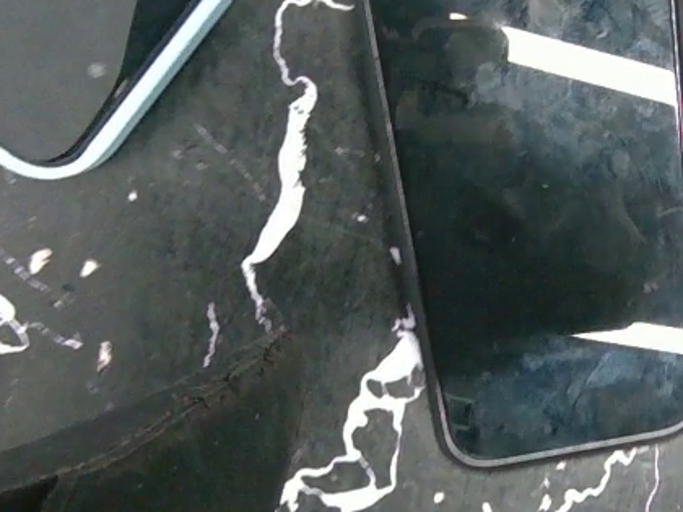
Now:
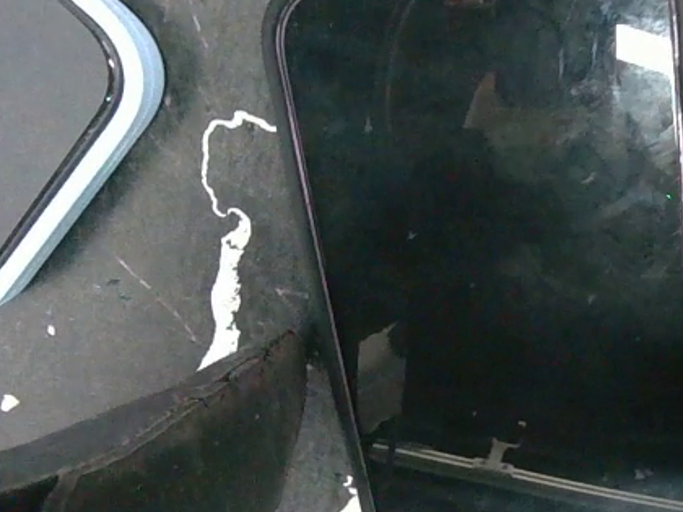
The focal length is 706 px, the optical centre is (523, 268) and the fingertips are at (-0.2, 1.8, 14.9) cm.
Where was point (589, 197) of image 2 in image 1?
[603, 47]
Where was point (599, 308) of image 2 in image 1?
[612, 142]
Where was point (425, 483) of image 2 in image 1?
[473, 313]
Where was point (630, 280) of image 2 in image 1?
[636, 121]
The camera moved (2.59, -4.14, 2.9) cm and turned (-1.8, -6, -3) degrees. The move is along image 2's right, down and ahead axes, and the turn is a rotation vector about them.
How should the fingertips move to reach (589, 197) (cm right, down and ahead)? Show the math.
Same point in image 1: (603, 47)
Lens distortion: small
Without the rotation = (603, 47) rotated by (1.8, 6, 3) degrees = (693, 25)
Disparity in y = 25 - 197 = -172 px
Pixels from centre = 25 - 268 = -243 px
Depth = (focal length * move down - pixels from centre * move ahead) / disparity = (706 * (-4.14) - (-243) * 2.9) / (-172) = (-2922.84 - (-704.7)) / (-172) = -2218.14 / (-172) = 12.9 cm
Right of the camera = (x - centre x) * depth / focal length = (589 - 523) * 12.9 / 706 = 1.2 cm
Down from the camera = (y - centre y) * depth / focal length = (197 - 268) * 12.9 / 706 = -1.3 cm
From the fingertips = (right, down, depth) - fingertips = (1.2, -1.3, 12.9) - (-0.2, 1.8, 14.9) = (1.4, -3.1, -2.0) cm
Is that point where the fingertips would close? no
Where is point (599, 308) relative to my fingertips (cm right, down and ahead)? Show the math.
Same point in image 1: (612, 142)
Lens distortion: small
Without the rotation = (612, 142) rotated by (1.8, 6, 3) degrees = (696, 123)
Disparity in y = 123 - 308 = -185 px
Pixels from centre = 123 - 268 = -145 px
Depth = (focal length * move down - pixels from centre * move ahead) / disparity = (706 * (-4.14) - (-145) * 2.9) / (-185) = (-2922.84 - (-420.5)) / (-185) = -2502.34 / (-185) = 13.5 cm
Right of the camera = (x - centre x) * depth / focal length = (599 - 523) * 13.5 / 706 = 1.5 cm
Down from the camera = (y - centre y) * depth / focal length = (308 - 268) * 13.5 / 706 = 0.8 cm
From the fingertips = (right, down, depth) - fingertips = (1.5, 0.8, 13.5) - (-0.2, 1.8, 14.9) = (1.7, -1.0, -1.4) cm
Is that point where the fingertips would close? maybe
